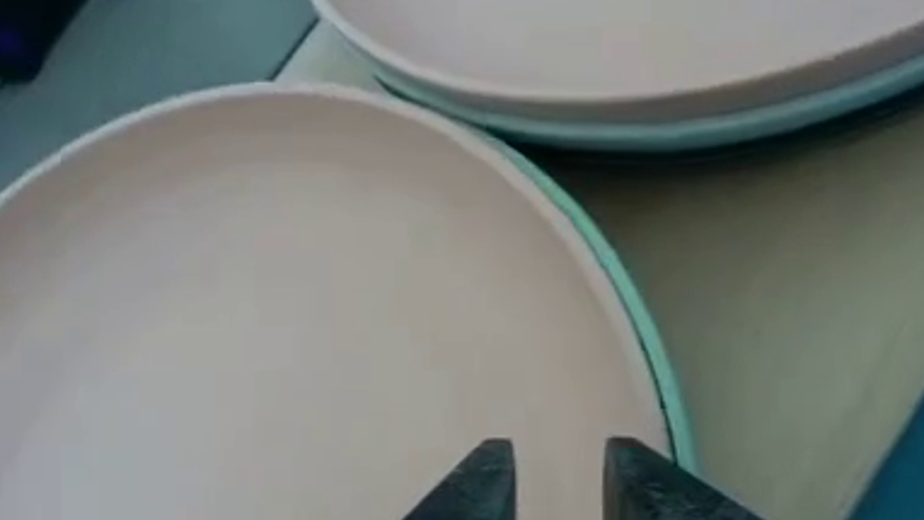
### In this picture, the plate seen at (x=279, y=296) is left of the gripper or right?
left

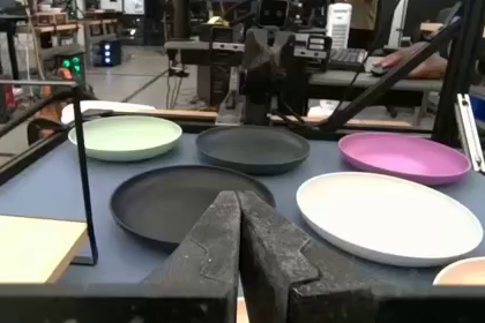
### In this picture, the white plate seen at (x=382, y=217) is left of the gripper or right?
right

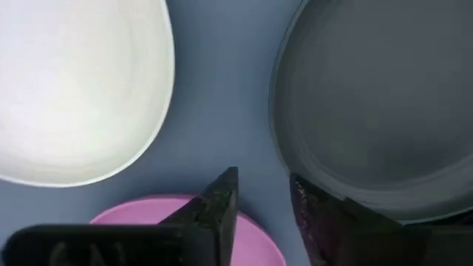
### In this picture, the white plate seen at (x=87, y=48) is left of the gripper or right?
left

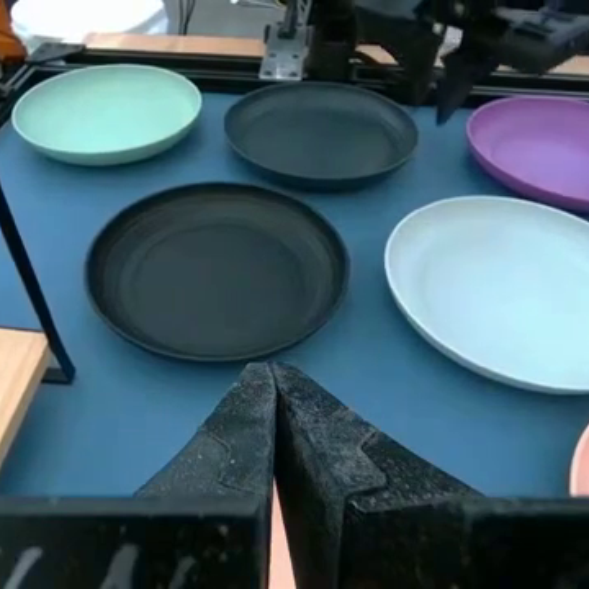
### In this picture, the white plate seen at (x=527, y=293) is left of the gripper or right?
right

